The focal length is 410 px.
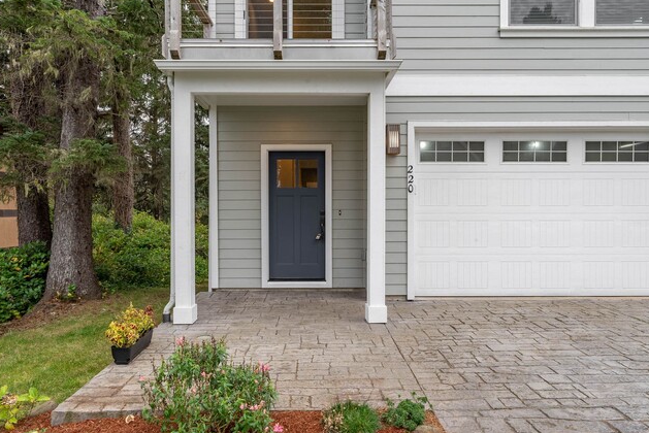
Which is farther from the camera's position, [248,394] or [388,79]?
[388,79]

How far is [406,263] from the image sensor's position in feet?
18.3

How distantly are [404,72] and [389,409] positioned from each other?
14.2 feet

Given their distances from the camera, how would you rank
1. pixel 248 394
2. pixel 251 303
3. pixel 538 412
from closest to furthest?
pixel 248 394, pixel 538 412, pixel 251 303

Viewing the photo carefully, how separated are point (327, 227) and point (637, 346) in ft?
12.4

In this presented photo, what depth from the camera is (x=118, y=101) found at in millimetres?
5775

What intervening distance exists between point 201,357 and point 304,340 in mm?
1579

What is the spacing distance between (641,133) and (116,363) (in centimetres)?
687

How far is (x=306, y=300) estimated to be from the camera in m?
5.54

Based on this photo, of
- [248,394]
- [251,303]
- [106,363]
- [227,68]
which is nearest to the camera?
[248,394]

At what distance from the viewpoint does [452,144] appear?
570 cm

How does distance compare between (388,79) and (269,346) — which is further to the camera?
(388,79)

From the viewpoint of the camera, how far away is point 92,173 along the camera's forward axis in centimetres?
557

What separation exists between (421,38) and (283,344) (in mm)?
4248

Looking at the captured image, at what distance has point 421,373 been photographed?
3.19 metres

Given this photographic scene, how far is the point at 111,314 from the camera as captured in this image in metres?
5.24

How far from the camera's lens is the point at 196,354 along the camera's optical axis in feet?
8.32

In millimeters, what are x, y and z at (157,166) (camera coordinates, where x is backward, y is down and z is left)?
(-12783, -1553, 5185)

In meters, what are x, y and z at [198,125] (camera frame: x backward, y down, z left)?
(-11.93, -2.64, 3.64)

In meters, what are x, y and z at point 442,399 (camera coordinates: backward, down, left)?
(-2.78, 1.22, -0.79)

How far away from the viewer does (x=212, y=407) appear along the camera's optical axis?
213cm

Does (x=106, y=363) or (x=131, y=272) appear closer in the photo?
(x=106, y=363)

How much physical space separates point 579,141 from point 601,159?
15.1 inches
